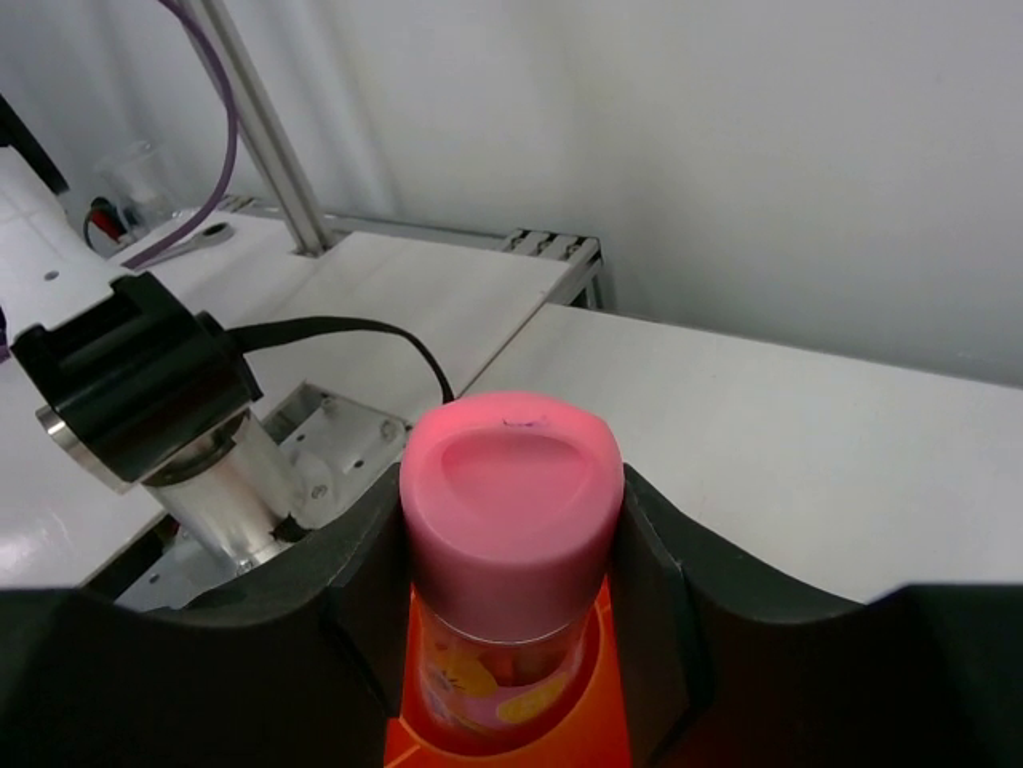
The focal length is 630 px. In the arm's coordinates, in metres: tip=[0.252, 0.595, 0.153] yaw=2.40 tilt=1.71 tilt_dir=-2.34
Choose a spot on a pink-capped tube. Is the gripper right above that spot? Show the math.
Pink-capped tube: at (512, 480)
Where the gripper would land: (511, 483)
Gap right in the picture ≈ 0.007 m
Gap up in the picture ≈ -0.024 m
Picture right, in the arm's axes = (cos(yaw), sin(yaw)) = (cos(2.40), sin(2.40)) = (-0.737, 0.675)
Picture up, in the arm's axes = (-sin(yaw), cos(yaw)) = (-0.675, -0.737)
Move = gap right × picture right + gap up × picture up = 0.007 × (-0.737, 0.675) + (-0.024) × (-0.675, -0.737) = (0.011, 0.022) m
New position = tip + move = (0.252, 0.595) + (0.011, 0.022) = (0.263, 0.617) m
Distance to move = √(0.011² + 0.022²) = 0.025 m
Lined up (within 0.02 m)? 0.025 ≥ 0.02, so no
